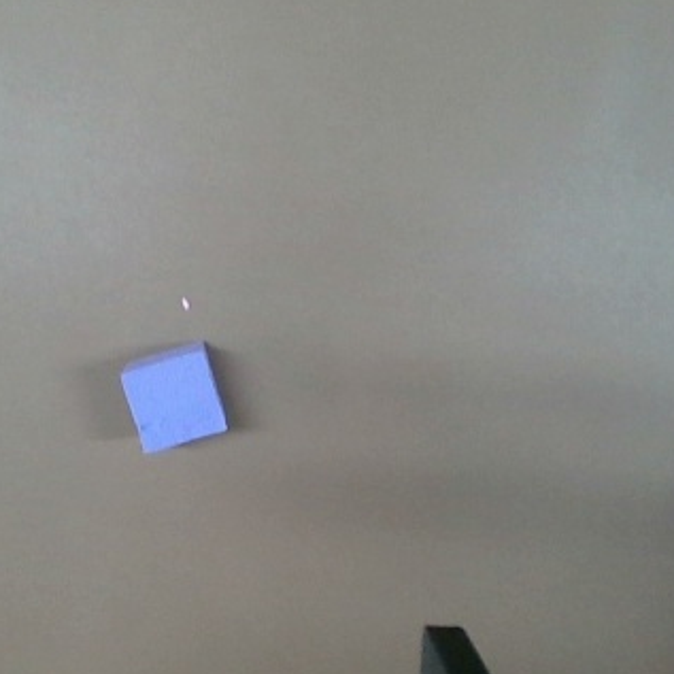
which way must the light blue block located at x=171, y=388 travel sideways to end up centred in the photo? Right.
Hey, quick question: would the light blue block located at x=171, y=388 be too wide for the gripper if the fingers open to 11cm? No.
